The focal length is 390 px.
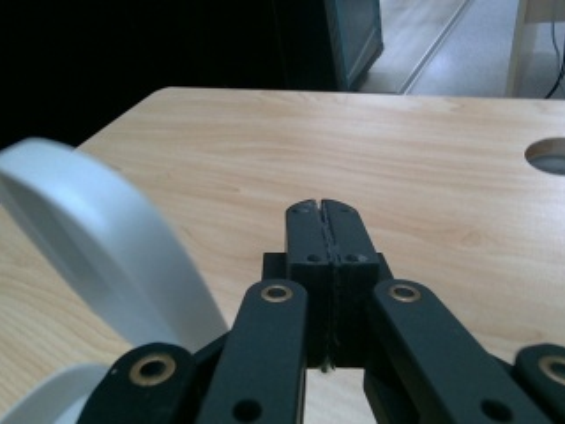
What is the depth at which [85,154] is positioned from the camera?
0.507m

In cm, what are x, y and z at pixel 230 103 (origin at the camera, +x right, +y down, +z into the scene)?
(-6.9, -14.5, 51.2)

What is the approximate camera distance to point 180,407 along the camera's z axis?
5.1cm

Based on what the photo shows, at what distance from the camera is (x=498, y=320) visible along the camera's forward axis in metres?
0.212

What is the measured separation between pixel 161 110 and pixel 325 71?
1057 millimetres

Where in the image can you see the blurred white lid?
(94,239)

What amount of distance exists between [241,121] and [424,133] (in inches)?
8.56

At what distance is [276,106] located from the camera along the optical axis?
0.471m

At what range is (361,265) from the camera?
0.257ft

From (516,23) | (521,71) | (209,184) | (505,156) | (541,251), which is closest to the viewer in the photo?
(541,251)

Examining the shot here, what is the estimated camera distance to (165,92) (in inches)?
23.70

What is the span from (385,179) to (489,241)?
0.324ft

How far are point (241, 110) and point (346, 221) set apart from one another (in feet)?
1.372

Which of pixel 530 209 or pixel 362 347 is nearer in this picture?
pixel 362 347

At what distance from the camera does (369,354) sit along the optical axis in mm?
78

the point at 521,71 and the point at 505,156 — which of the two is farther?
the point at 521,71

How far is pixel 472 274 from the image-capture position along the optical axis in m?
0.237

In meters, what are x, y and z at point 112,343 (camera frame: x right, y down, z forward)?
(-0.119, 0.092, 0.269)
